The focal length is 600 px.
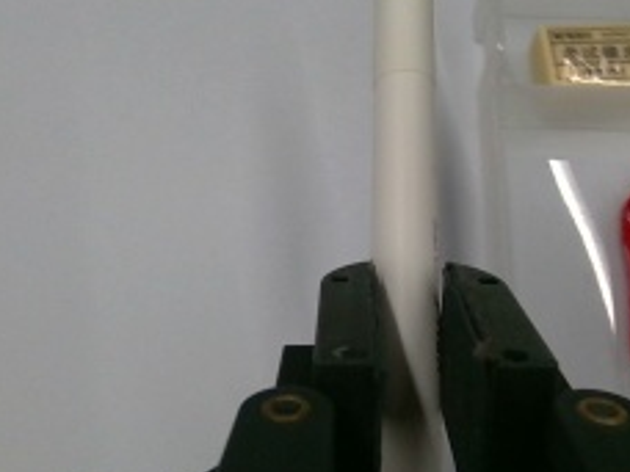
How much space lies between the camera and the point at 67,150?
0.586ft

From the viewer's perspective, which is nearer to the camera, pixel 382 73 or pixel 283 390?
pixel 283 390

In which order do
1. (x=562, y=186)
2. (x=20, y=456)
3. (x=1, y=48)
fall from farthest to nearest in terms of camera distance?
(x=1, y=48) > (x=562, y=186) > (x=20, y=456)

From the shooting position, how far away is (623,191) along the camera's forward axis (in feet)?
0.55

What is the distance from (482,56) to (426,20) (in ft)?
0.30

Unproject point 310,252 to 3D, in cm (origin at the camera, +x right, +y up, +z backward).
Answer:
(-0.1, -0.5, -16.4)

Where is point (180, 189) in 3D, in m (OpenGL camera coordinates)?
(-0.038, 0.013, -0.173)

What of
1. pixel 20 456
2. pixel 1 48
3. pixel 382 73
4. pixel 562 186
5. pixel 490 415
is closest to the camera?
pixel 490 415

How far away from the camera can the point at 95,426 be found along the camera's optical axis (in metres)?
0.15

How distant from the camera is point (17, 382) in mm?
155

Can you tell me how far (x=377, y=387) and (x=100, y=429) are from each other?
10.3 cm

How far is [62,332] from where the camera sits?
0.16 meters

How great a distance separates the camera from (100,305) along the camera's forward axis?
16.1cm

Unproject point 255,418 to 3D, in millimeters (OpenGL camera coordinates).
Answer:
(-6, -20, -66)

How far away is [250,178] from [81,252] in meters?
0.05

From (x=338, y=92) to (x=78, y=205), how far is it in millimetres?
82

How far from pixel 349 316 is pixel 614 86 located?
127 mm

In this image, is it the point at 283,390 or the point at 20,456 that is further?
the point at 20,456

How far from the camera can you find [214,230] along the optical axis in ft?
0.55

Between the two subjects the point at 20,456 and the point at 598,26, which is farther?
the point at 598,26

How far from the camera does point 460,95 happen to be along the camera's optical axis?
0.595 feet

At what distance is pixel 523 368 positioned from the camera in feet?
0.22

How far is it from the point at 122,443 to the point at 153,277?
0.141ft
